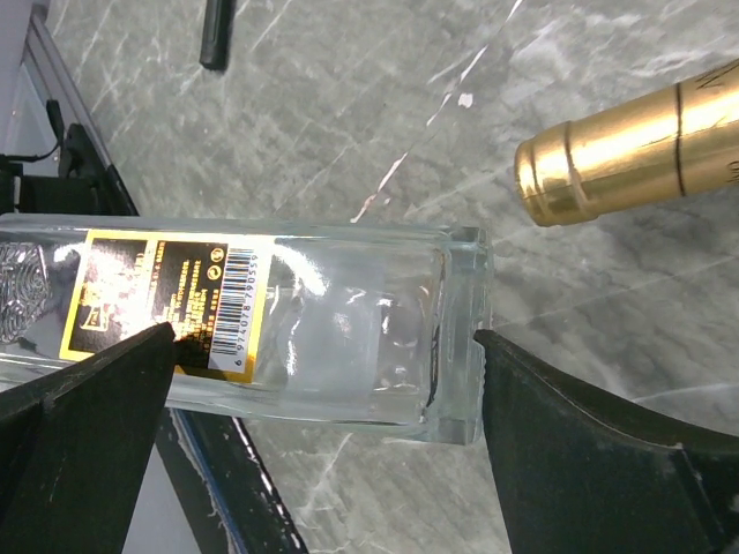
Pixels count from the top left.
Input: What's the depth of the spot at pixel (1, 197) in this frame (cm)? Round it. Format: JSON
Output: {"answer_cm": 37}
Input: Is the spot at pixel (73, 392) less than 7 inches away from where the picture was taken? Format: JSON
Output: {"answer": true}
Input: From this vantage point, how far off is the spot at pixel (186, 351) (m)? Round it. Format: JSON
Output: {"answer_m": 0.15}
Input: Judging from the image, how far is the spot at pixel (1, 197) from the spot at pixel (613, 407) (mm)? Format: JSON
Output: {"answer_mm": 440}
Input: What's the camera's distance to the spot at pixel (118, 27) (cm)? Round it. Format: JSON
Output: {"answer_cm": 43}
